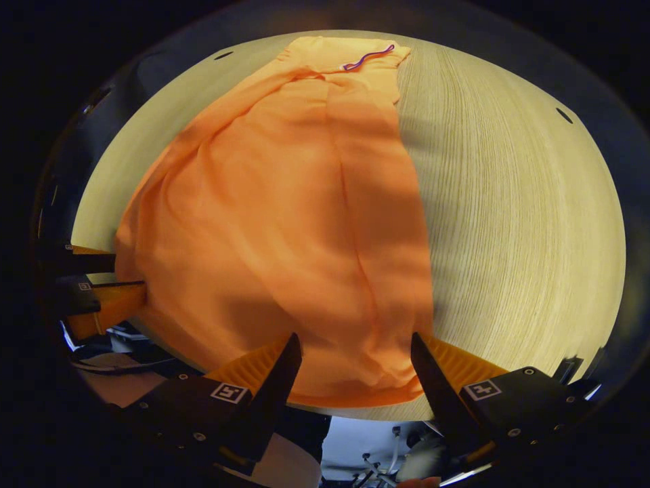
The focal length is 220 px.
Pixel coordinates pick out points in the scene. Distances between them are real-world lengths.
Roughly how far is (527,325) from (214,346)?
297mm

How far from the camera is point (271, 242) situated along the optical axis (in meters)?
0.17

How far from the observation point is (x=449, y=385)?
0.222ft

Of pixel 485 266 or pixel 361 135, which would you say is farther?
pixel 361 135

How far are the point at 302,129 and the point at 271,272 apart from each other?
149mm

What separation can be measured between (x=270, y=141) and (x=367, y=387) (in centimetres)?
26.6

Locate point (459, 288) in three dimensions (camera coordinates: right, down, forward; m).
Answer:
(0.100, 0.038, 0.137)

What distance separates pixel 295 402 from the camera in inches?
5.90

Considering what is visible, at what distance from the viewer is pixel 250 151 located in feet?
0.62

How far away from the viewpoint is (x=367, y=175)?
160mm

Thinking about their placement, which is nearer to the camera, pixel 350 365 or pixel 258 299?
pixel 350 365

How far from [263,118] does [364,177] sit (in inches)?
5.38

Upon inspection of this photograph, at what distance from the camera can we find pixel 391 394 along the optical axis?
137mm

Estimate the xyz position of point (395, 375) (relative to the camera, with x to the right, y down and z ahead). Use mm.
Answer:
(53, 119, 137)

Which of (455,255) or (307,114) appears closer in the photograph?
(455,255)

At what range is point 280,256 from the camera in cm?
16.7

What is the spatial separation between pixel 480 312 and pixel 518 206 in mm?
117

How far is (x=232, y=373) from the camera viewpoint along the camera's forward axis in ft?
0.30

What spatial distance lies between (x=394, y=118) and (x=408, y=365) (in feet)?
0.81

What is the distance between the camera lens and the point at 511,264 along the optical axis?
0.13 m

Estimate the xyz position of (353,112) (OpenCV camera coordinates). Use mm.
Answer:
(22, -139, 166)
